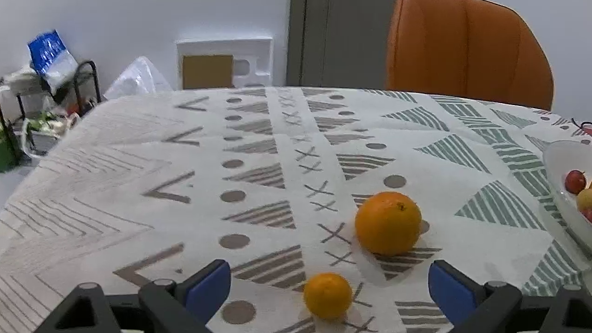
Horizontally in the image, the small tangerine at (328, 296) is, relative to the rack at (41, 105), to the right.
the on-screen vertical direction for getting the orange chair at (467, 51) to the small tangerine at (328, 296) is down
In the photo, the orange chair at (467, 51) appears, relative to the rack at (41, 105), more to the right.
the depth move for the orange chair at (467, 51) to reach the small tangerine at (328, 296), relative to the camera, is closer
Pushing the rack at (41, 105) to the orange chair at (467, 51) moves it, in depth from the camera, closer
The answer for where the rack at (41, 105) is vertically in the image relative to the small tangerine at (328, 296) is up.
